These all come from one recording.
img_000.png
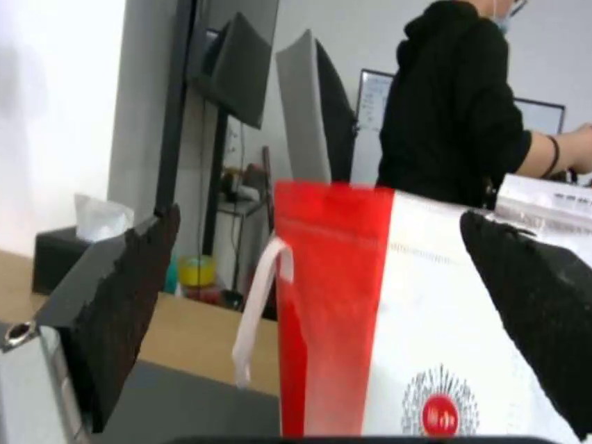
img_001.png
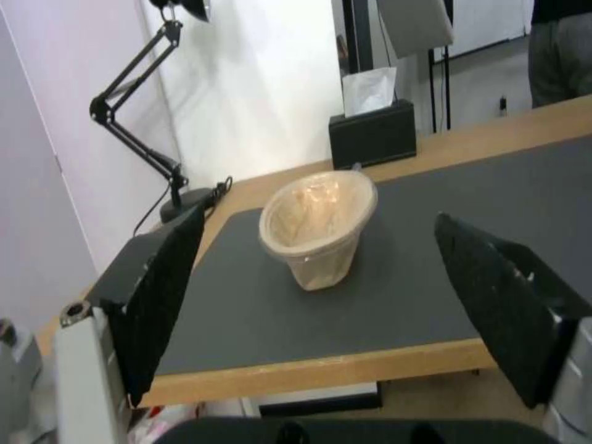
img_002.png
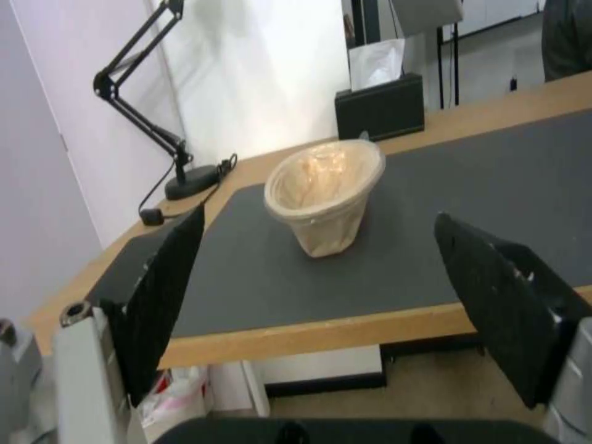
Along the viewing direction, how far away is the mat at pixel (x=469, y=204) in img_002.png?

Approx. 38.8 cm

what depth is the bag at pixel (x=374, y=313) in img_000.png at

Approx. 21.1 cm

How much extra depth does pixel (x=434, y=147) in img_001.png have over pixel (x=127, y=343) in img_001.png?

Approx. 63.9 cm

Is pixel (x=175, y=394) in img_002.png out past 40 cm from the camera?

Yep

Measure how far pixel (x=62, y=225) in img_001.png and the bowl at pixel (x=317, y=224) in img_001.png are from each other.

Approx. 97.1 cm

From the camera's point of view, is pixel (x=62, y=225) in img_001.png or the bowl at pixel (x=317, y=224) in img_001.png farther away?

Pixel (x=62, y=225) in img_001.png

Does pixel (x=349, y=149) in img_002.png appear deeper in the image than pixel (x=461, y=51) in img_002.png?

Nope

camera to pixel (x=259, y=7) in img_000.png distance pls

Approx. 136.5 cm

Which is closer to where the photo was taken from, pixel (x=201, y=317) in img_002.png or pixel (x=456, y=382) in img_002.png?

Pixel (x=201, y=317) in img_002.png

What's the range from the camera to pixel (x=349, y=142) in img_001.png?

Approx. 70.9 cm

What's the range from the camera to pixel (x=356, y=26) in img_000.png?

Approx. 267.4 cm

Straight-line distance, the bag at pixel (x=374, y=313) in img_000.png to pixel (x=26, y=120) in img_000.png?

Approx. 96.7 cm

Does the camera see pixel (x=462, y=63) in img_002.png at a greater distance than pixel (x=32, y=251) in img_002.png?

Yep

